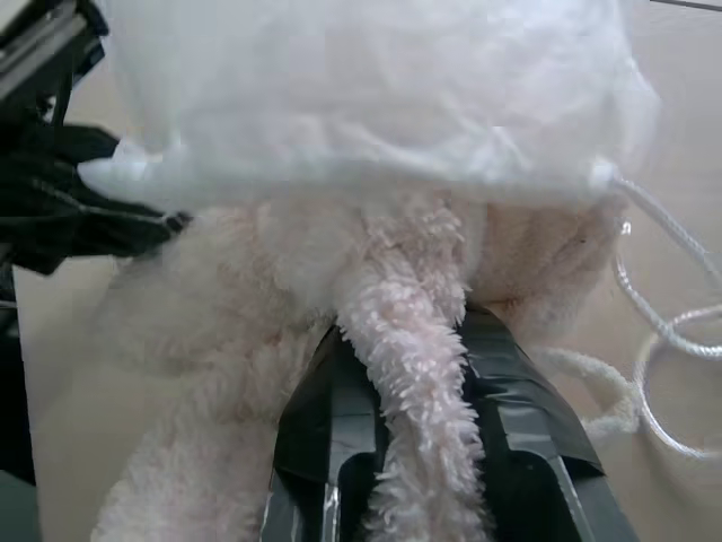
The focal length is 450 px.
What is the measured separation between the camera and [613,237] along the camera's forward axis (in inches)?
3.10

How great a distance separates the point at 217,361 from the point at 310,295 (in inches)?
1.22

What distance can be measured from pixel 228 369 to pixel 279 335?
0.042ft

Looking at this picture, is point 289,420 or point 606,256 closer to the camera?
point 289,420

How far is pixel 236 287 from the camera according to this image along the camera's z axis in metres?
0.098

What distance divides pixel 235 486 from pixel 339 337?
3.1 cm

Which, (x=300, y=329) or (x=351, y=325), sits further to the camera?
(x=300, y=329)

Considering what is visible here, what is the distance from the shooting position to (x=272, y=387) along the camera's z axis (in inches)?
3.39

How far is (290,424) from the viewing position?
0.192 ft

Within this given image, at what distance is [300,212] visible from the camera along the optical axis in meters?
0.069

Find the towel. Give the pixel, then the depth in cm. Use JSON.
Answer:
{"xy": [407, 340], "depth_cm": 5.7}

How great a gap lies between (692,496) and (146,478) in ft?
0.430

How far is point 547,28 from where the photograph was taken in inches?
2.65

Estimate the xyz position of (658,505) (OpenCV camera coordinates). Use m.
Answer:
(0.080, 0.062, 0.117)

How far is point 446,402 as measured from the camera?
0.055 m

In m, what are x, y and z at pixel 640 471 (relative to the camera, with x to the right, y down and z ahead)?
(0.078, 0.055, 0.121)

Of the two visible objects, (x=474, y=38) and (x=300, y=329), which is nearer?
(x=474, y=38)

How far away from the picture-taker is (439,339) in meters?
0.059
